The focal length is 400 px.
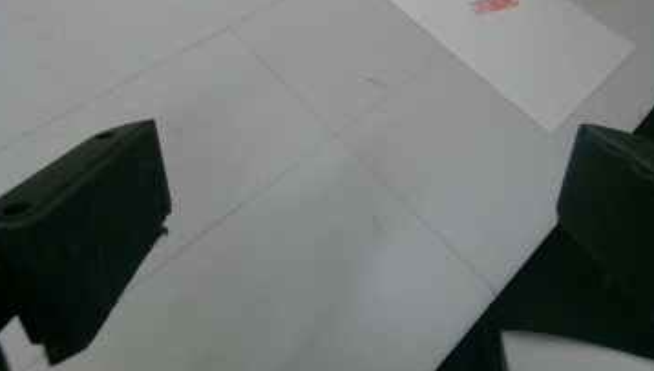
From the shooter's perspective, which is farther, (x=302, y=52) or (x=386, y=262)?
(x=302, y=52)

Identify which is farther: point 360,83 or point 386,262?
point 360,83

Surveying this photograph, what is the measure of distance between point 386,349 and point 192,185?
112mm

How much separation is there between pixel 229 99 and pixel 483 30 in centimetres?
16.4

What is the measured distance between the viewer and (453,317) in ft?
0.566

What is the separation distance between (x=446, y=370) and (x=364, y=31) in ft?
0.607

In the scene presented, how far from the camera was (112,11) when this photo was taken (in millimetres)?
222

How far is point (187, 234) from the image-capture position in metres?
0.175

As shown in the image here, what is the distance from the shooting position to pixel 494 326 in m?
0.192

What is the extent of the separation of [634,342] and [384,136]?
0.164m

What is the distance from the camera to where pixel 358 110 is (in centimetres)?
21.2

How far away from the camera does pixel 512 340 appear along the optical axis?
199 millimetres

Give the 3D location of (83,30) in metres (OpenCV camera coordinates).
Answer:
(-0.133, -0.085, 0.215)

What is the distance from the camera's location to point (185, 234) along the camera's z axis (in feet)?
0.575

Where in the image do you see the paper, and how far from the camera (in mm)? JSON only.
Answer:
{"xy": [506, 35], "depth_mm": 245}

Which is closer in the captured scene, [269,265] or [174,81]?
[269,265]

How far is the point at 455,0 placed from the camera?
25.3 cm

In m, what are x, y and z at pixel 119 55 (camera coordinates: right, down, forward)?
(-0.111, -0.069, 0.211)
